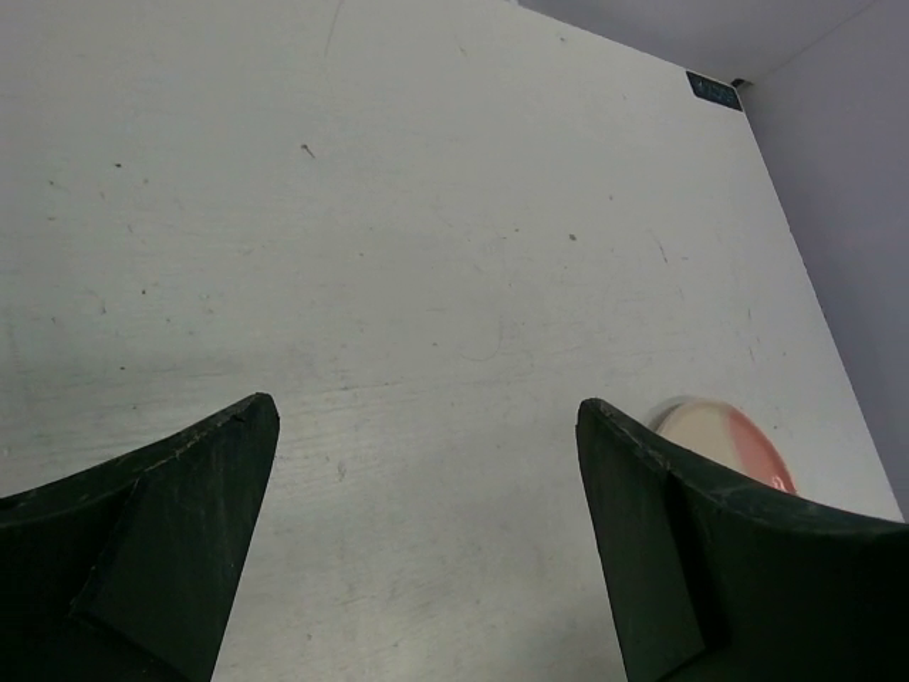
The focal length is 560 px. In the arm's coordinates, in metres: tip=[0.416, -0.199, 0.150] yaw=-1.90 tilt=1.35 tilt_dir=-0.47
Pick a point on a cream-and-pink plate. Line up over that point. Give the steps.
Cream-and-pink plate: pixel (708, 426)
Spot straight below the gripper: (273, 484)
Error right in the picture ≈ 0.336 m
Error up in the picture ≈ 0.079 m
Picture right, in the arm's axes = (cos(yaw), sin(yaw)) = (cos(-1.90), sin(-1.90)) = (-0.323, -0.946)
Picture up, in the arm's axes = (-sin(yaw), cos(yaw)) = (0.946, -0.323)
Move = error right × picture right + error up × picture up = 0.336 × (-0.323, -0.946) + 0.079 × (0.946, -0.323) = (-0.034, -0.343) m
Goal = tip + move = (0.416, -0.199) + (-0.034, -0.343) = (0.382, -0.542) m
Distance to move = √((-0.034)² + (-0.343)²) = 0.345 m
Lined up before the move (within 0.02 m)? 0.345 ≥ 0.02, so no
